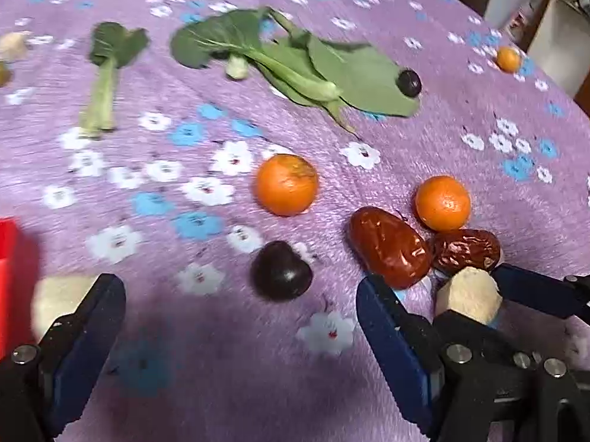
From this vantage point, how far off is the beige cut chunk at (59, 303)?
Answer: The range from the camera to the beige cut chunk at (59, 303) is 0.126 m.
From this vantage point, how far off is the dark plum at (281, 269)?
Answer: The range from the camera to the dark plum at (281, 269) is 0.153 m.
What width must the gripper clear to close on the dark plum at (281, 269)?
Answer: From the image, the width of the dark plum at (281, 269) is estimated at 0.028 m.
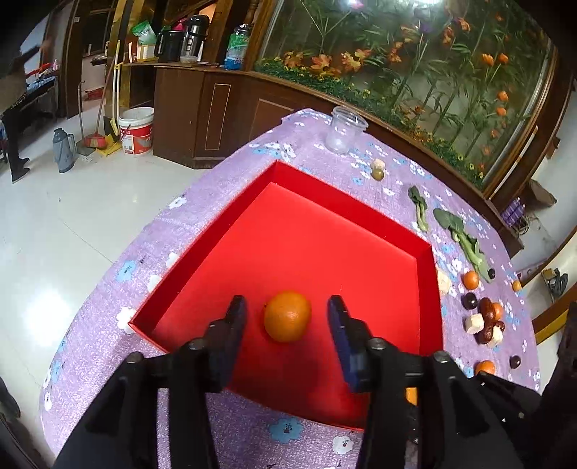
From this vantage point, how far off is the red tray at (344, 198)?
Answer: The range from the camera to the red tray at (344, 198) is 0.260 m.
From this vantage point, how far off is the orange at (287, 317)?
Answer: The range from the camera to the orange at (287, 317) is 0.128 m.
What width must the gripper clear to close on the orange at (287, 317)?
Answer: From the image, the width of the orange at (287, 317) is estimated at 0.031 m.
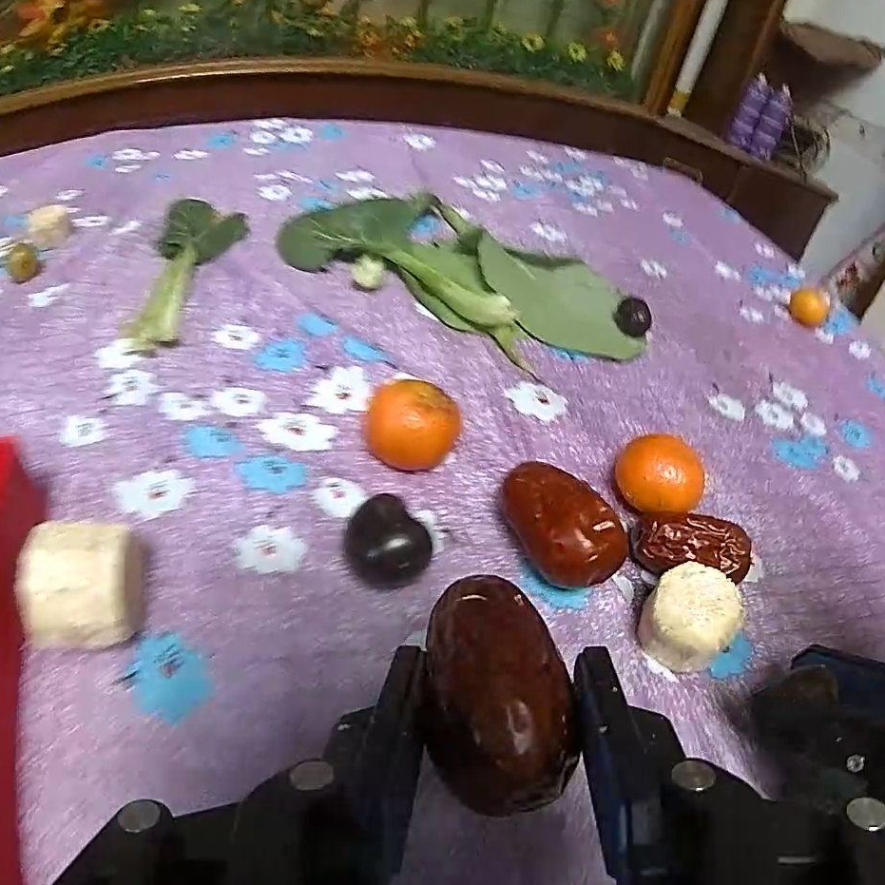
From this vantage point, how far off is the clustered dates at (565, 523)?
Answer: The range from the camera to the clustered dates at (565, 523) is 0.176 m.
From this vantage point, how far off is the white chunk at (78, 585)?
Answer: The range from the camera to the white chunk at (78, 585) is 0.119 m.
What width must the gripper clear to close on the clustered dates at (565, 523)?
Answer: From the image, the width of the clustered dates at (565, 523) is estimated at 0.030 m.
